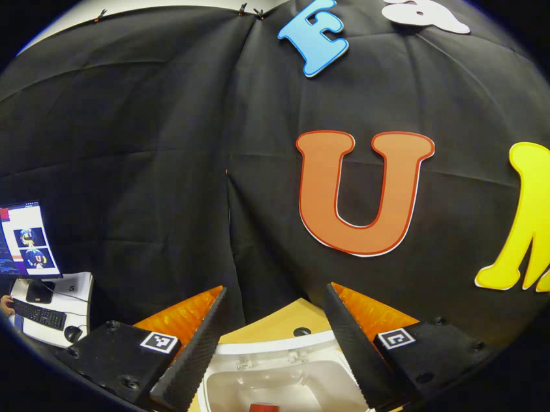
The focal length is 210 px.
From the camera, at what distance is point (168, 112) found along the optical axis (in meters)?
0.523

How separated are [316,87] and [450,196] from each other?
0.401m

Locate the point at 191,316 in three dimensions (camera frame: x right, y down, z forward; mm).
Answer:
(-47, 70, 95)

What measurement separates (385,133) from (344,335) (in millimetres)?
374

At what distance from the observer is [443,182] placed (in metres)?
0.258

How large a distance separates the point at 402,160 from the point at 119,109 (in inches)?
29.88

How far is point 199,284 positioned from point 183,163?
0.512 metres

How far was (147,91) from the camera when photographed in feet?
1.525

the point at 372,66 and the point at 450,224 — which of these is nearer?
the point at 450,224

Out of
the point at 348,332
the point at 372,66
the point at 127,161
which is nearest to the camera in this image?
the point at 348,332

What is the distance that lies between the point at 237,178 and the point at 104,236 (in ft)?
1.813

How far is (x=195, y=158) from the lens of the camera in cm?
60.3

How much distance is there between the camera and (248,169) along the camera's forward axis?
1.939 feet

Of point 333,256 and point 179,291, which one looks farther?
point 179,291

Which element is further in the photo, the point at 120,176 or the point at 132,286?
the point at 132,286

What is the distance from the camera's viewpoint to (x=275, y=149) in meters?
0.526

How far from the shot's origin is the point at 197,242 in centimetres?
67.9

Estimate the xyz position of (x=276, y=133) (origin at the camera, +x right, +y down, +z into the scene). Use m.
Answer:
(0.005, -0.217, 0.519)

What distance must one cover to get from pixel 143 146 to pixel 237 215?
1.318 ft

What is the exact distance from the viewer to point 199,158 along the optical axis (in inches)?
23.93

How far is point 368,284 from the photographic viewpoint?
0.376 m

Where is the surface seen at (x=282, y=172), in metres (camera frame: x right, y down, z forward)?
(0.018, -0.097, 0.522)

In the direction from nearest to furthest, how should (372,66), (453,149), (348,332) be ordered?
(348,332) < (453,149) < (372,66)
